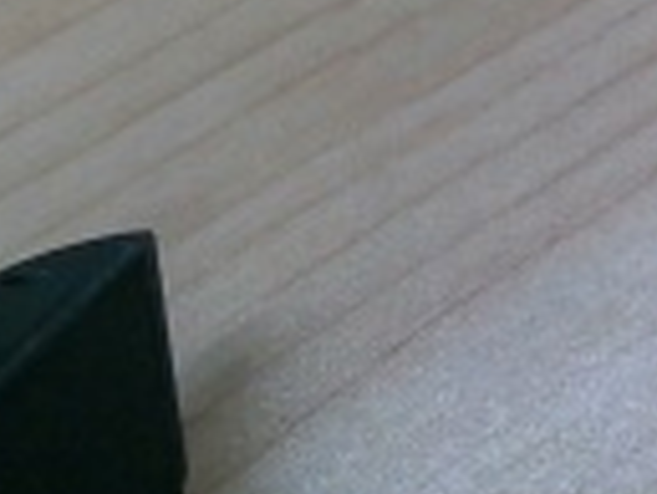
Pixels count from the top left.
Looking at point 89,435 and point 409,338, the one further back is point 409,338.
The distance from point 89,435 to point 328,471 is 4.1 cm.
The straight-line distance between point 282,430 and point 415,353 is 1.6 cm.
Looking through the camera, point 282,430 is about 12.6 cm away.
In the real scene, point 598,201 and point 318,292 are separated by 3.5 cm, point to point.
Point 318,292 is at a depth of 13.3 cm.
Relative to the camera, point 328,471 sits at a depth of 12.3 cm.
